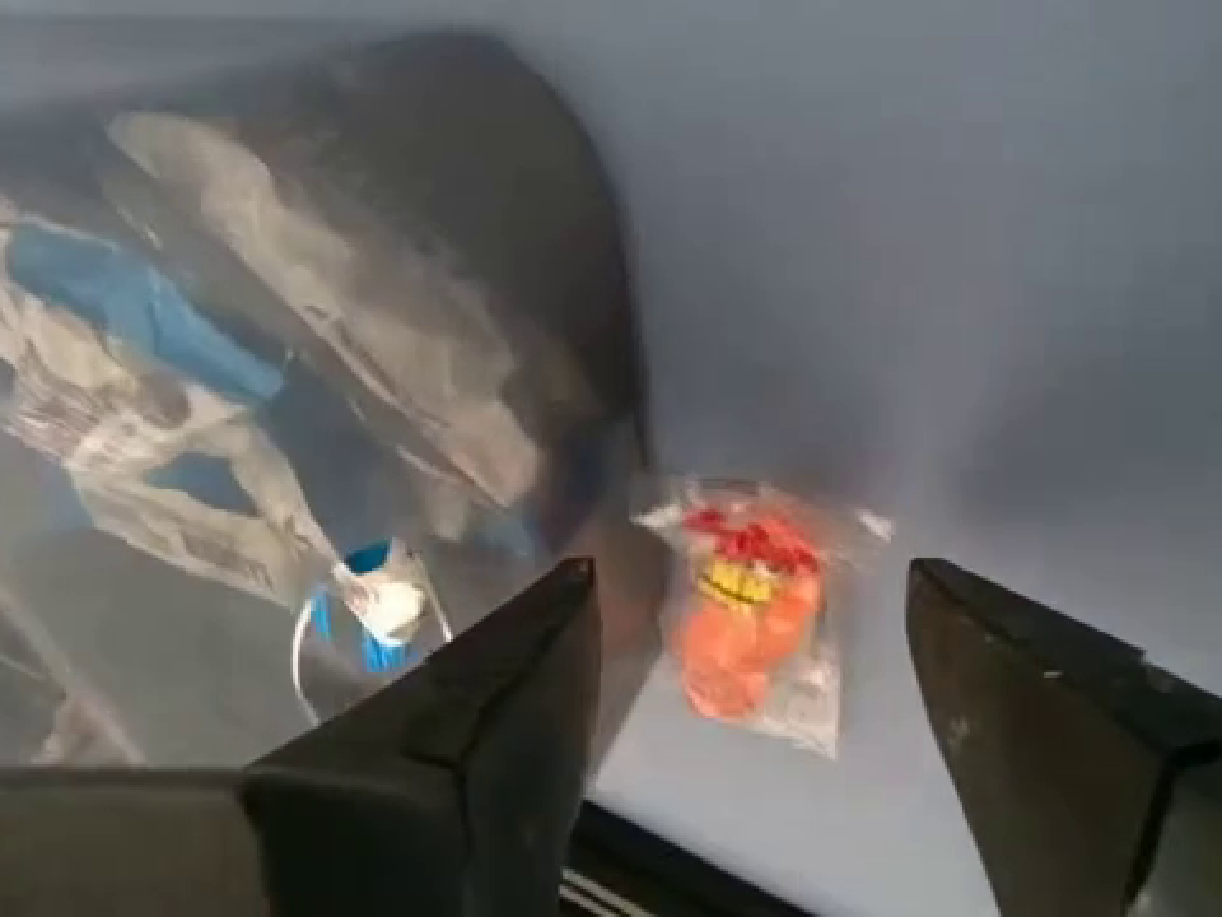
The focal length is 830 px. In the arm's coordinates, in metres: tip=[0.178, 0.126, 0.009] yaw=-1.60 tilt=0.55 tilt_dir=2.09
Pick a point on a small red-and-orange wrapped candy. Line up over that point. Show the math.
Small red-and-orange wrapped candy: pixel (749, 625)
Spot straight below the gripper: (795, 555)
Gap right in the image ≈ -0.005 m
Gap up in the image ≈ -0.012 m
Image right, in the arm's axes = (cos(yaw), sin(yaw)) = (cos(-1.60), sin(-1.60)) = (-0.029, -1.000)
Image up, in the arm's axes = (-sin(yaw), cos(yaw)) = (1.000, -0.029)
Move = gap right · image right + gap up · image up = -0.005 · (-0.029, -1.000) + (-0.012) · (1.000, -0.029) = (-0.012, 0.005) m
Goal = tip + move = (0.178, 0.126) + (-0.012, 0.005) = (0.166, 0.131) m
Length of the move = √((-0.012)² + 0.005²) = 0.013 m
Already lined up (within 0.02 m)? 0.013 < 0.02, so yes
